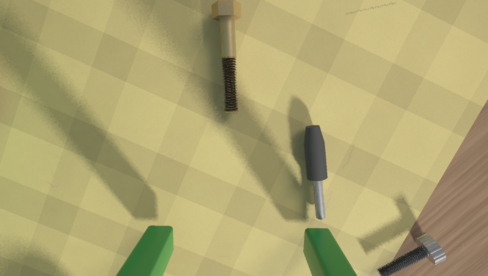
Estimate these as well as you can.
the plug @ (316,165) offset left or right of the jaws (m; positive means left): -0.030
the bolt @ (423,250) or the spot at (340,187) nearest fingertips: spot at (340,187)
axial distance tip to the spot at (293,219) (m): 0.007
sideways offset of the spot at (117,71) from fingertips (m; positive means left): 0.048
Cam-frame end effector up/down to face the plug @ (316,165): up
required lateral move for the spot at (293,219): right
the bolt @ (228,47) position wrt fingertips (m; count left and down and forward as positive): [0.004, -0.077, 0.000]
